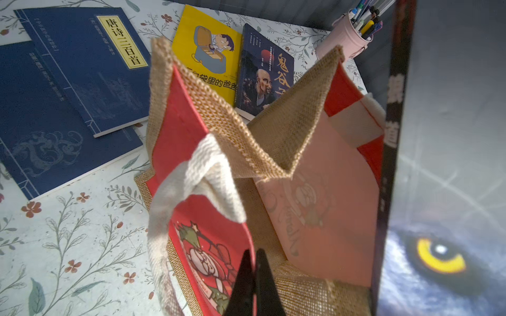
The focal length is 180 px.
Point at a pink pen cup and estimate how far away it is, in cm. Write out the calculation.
Pixel: (343, 36)
Opposite edges: (330, 32), (354, 56)
Size in the image = sqrt((354 - 330)^2 + (56 - 32)^2) = 34 px
Physical size ≈ 9.2 cm
Distance = focal length * physical size / size in the image = 180 * 9.2 / 34 = 48.7 cm
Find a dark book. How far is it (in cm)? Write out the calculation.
Pixel: (90, 46)
Opposite edges: (55, 79), (136, 32)
Size in the image = sqrt((136 - 55)^2 + (79 - 32)^2) = 94 px
Physical size ≈ 13.8 cm
Distance = focal length * physical size / size in the image = 180 * 13.8 / 94 = 26.4 cm
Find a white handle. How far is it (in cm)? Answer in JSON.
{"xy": [201, 176], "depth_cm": 7.4}
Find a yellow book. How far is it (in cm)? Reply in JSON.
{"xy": [206, 45], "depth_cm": 35.4}
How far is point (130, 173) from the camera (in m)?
0.260
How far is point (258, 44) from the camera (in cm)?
40.8
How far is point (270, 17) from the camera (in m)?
0.496
